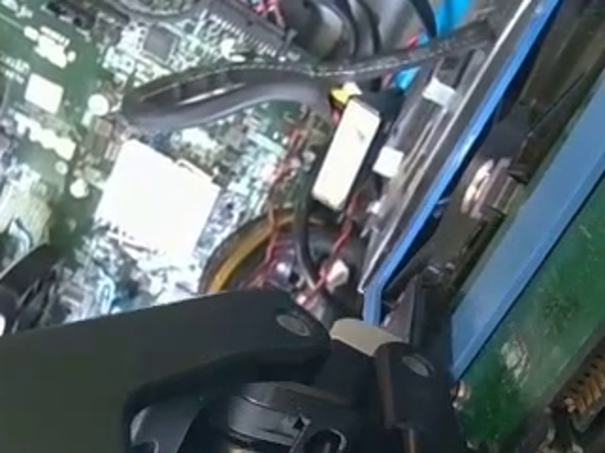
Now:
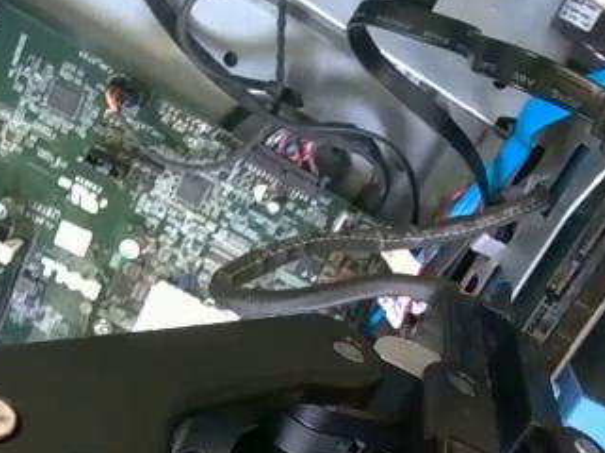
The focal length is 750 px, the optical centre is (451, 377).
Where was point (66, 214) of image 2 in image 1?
[35, 67]
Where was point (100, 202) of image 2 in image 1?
[68, 55]
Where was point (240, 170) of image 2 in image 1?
[206, 22]
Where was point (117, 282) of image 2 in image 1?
[90, 140]
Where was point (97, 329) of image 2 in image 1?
[72, 190]
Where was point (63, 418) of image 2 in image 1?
on the gripper
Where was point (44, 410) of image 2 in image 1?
on the gripper
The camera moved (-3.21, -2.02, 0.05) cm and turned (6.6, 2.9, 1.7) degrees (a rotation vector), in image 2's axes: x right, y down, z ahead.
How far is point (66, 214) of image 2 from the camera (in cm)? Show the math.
Match in image 1: (35, 67)
Lens distortion: too large to triangulate
Depth: about 32.2 cm
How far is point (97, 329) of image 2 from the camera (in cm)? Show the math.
Match in image 1: (72, 190)
Lens distortion: small
With the camera's turn undone = (72, 190) rotated by (-6.6, -2.9, -1.7) degrees = (28, 288)
Parallax in x = 28 - 97 = -69 px
Pixels from centre = 28 - 451 = -423 px
Depth = (focal length * move right - pixels from centre * move ahead) / parallax = (750 * (-3.21) - (-423) * 0.05) / (-69) = (-2407.5 - (-21.15)) / (-69) = -2386.35 / (-69) = 34.6 cm
